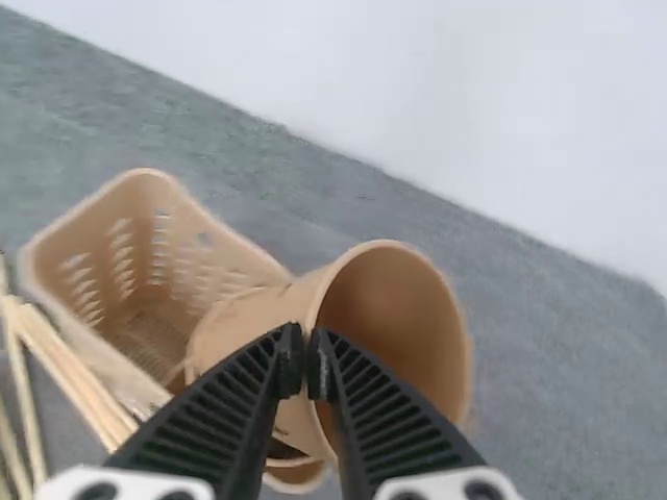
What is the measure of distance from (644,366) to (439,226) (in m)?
0.27

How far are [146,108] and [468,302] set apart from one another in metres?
0.34

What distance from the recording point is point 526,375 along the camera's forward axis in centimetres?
44.6

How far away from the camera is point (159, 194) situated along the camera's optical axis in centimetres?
22.8

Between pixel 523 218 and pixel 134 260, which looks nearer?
pixel 134 260

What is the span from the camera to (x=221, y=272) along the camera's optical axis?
261 millimetres

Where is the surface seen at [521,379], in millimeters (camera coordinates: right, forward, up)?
(167, 442, -121)

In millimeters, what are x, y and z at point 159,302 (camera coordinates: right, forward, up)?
(-134, 342, -38)

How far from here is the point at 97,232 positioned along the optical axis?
21.8cm

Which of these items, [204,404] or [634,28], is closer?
[204,404]

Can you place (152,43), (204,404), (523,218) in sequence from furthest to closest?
(523,218) > (152,43) > (204,404)

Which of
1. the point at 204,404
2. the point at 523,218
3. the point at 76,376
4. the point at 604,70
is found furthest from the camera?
the point at 523,218

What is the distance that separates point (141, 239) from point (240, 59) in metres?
0.23

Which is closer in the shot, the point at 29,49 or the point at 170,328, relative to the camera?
the point at 170,328

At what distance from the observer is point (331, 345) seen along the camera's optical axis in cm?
12.1

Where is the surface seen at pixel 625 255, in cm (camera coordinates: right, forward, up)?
(33.3, 55.8, -0.6)

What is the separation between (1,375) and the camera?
296 mm

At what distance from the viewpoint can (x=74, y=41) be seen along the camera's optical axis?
417 millimetres

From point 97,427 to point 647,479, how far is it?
19.03 inches

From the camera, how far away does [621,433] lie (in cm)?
45.9

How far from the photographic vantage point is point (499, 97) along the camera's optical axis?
1.325 feet

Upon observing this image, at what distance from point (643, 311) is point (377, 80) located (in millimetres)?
406

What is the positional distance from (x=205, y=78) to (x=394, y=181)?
0.21m
